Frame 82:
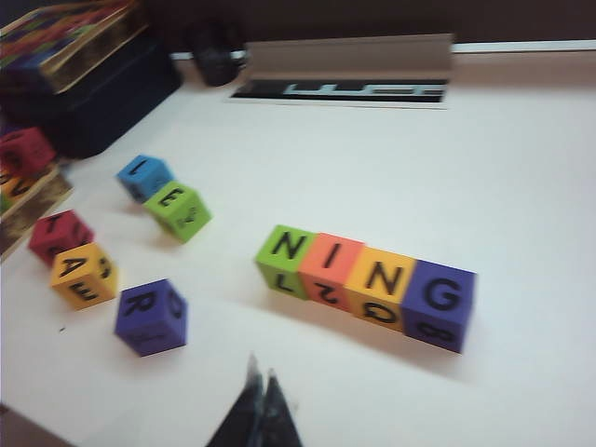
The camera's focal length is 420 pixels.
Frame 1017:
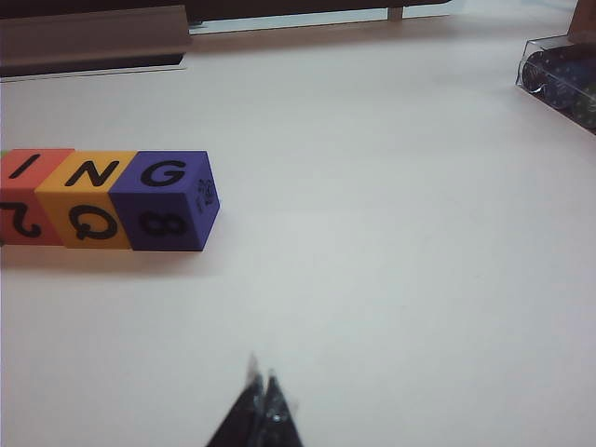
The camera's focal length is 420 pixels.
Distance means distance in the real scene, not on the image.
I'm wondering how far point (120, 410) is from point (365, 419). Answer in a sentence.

The 3D distance between point (365, 419) and point (120, 410) comes to 11.9 cm.

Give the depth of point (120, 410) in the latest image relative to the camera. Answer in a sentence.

Point (120, 410) in the latest image sits 20.9 cm from the camera.

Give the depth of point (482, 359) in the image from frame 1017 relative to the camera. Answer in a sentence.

Seen from the camera, point (482, 359) in the image from frame 1017 lies at a depth of 21.8 cm.

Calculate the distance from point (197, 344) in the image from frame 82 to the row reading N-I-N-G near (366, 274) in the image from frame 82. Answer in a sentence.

distance from point (197, 344) in the image from frame 82 to the row reading N-I-N-G near (366, 274) in the image from frame 82 is roughly 18.8 cm

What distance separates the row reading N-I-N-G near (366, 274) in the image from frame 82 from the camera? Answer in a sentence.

The row reading N-I-N-G near (366, 274) in the image from frame 82 is at a depth of 37.9 cm.

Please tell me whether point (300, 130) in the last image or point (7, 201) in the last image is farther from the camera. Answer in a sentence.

Of the two, point (300, 130) in the last image and point (7, 201) in the last image, the farther is point (300, 130) in the last image.

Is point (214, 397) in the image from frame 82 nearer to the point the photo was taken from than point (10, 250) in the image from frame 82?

Yes

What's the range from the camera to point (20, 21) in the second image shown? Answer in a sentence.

Point (20, 21) in the second image shown has a depth from the camera of 63.0 cm.

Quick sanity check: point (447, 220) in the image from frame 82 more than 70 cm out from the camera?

No

